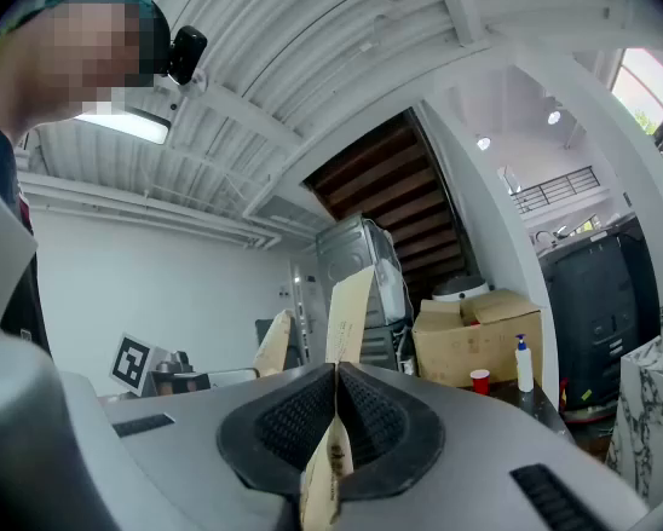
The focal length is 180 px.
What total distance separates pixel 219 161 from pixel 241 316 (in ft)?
5.887

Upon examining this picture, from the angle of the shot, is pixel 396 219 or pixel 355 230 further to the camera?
pixel 396 219

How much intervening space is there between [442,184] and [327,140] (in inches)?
46.63

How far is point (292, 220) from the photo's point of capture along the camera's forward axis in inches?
91.66

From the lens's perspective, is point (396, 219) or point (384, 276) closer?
point (384, 276)

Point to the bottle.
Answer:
(523, 364)

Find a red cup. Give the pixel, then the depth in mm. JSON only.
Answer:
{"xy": [478, 381], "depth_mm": 472}

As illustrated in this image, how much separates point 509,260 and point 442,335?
0.640 m

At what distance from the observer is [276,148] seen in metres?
1.575

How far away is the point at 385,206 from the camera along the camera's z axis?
6.421 feet

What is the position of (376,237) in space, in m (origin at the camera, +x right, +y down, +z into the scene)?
(0.348, -0.216, 1.374)

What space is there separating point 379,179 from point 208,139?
65.62 inches

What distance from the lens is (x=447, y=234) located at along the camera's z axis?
1990 millimetres

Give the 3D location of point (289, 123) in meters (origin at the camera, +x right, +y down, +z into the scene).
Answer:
(-0.381, -1.243, 1.375)

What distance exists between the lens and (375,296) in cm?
115.8

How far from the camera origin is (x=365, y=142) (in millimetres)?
1556

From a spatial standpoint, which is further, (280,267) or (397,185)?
(280,267)

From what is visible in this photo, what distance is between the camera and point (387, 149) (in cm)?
153.6

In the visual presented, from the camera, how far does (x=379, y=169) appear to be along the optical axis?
5.577ft
